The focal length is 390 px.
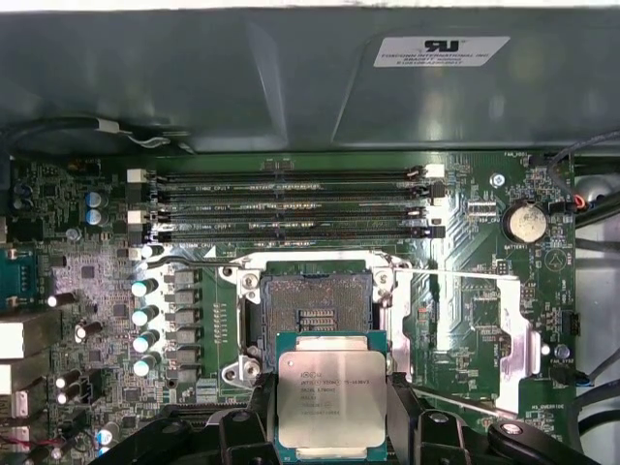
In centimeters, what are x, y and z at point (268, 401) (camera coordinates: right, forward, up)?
(-1.3, 13.2, -5.7)

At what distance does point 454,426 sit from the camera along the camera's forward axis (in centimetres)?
10.2

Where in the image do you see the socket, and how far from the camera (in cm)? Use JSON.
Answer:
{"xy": [313, 302], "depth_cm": 20.3}

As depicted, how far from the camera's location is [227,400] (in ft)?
0.68

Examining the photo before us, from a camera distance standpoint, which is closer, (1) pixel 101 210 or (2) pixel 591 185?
(1) pixel 101 210

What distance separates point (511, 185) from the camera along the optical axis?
0.21m

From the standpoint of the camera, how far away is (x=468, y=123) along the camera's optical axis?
163 mm

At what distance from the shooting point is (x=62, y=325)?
0.669 ft

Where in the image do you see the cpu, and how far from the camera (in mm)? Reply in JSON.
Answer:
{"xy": [331, 399], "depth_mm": 152}

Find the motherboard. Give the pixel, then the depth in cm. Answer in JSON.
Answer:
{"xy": [98, 282], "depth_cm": 20.4}

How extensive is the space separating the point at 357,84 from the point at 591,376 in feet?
0.59

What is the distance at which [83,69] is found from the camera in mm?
105

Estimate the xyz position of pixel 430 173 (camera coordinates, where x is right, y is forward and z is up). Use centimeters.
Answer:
(6.1, 19.1, 3.1)

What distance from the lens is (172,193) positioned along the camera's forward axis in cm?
20.1

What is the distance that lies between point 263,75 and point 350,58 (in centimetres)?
2.6

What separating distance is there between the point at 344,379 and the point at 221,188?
0.11 metres

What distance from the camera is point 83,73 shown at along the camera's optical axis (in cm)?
10.8

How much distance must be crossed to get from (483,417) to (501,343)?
42 mm

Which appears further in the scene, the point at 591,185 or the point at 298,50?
the point at 591,185
